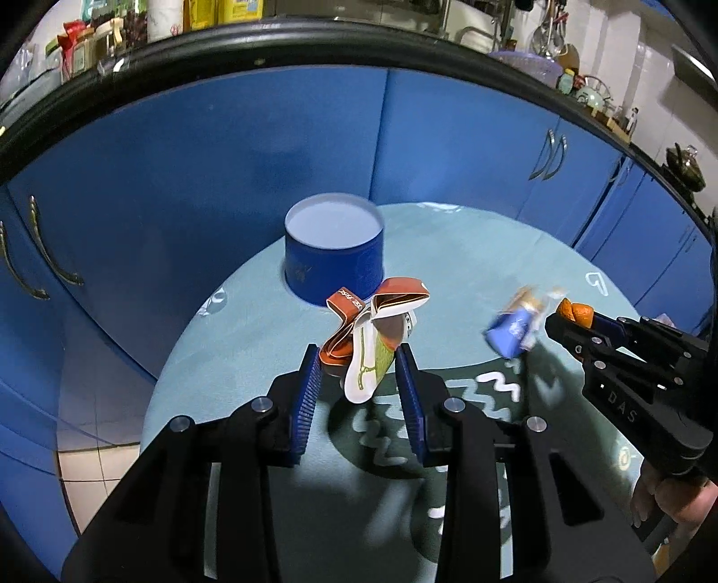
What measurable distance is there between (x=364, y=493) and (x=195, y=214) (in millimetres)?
249

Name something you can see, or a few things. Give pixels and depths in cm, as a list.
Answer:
- crumpled wrapper (373,341): 10.4 cm

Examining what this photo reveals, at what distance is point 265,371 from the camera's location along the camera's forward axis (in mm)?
164

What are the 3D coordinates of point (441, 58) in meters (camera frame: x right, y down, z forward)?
(0.081, -0.224, 0.189)

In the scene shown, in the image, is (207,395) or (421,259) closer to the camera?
(207,395)

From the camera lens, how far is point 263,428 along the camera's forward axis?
0.226 ft

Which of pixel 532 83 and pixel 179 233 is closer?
pixel 179 233

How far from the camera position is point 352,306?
4.63 inches

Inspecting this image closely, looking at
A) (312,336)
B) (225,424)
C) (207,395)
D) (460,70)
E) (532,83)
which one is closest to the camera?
(225,424)

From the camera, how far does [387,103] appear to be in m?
0.218

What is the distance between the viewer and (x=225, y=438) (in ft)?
0.198

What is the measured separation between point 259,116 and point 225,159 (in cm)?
4.5

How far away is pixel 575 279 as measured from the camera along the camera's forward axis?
0.855 feet

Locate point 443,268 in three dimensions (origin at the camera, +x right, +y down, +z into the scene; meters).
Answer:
(0.077, -0.018, 0.242)

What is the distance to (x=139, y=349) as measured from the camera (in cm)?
28.6

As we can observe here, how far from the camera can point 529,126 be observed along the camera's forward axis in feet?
1.018

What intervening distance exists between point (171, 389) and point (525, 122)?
513 millimetres

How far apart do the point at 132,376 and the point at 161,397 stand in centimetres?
28.6
